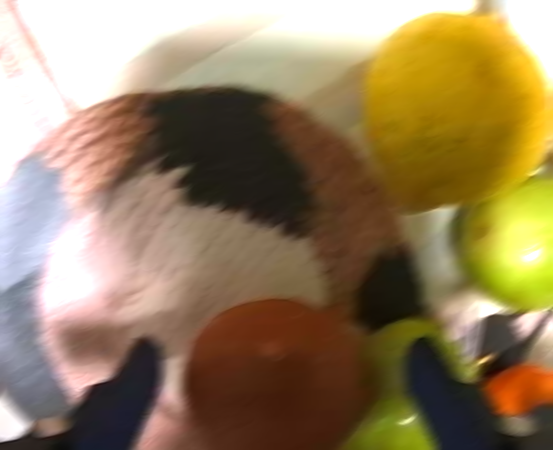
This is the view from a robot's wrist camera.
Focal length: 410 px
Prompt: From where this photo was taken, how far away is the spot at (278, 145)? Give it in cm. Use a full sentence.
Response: Looking through the camera, the spot at (278, 145) is about 13.3 centimeters away.

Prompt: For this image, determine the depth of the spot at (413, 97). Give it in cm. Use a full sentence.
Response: The spot at (413, 97) sits 9.8 centimeters from the camera.

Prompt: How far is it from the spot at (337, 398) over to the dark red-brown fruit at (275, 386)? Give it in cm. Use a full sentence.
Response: Between the spot at (337, 398) and the dark red-brown fruit at (275, 386), the distance is 1.8 centimeters.

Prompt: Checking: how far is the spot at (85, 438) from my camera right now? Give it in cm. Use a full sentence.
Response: From the lens, the spot at (85, 438) is about 6.7 centimeters away.

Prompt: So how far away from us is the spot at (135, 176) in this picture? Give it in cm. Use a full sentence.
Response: The z-distance from the camera to the spot at (135, 176) is 12.1 centimeters.

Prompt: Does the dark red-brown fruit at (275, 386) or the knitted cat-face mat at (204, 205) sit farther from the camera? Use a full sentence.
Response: When the dark red-brown fruit at (275, 386) and the knitted cat-face mat at (204, 205) are compared by camera distance, the farther is the knitted cat-face mat.

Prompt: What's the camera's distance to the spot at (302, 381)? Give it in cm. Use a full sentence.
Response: The z-distance from the camera to the spot at (302, 381) is 10.3 centimeters.

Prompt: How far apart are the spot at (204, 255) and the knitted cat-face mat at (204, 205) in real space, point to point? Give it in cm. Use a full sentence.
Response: Measured in 3D, the distance from the spot at (204, 255) to the knitted cat-face mat at (204, 205) is 1.6 centimeters.

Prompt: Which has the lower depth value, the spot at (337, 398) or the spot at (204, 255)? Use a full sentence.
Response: Comparing how far the spot at (337, 398) and the spot at (204, 255) are from the camera, the nearer is the spot at (337, 398).

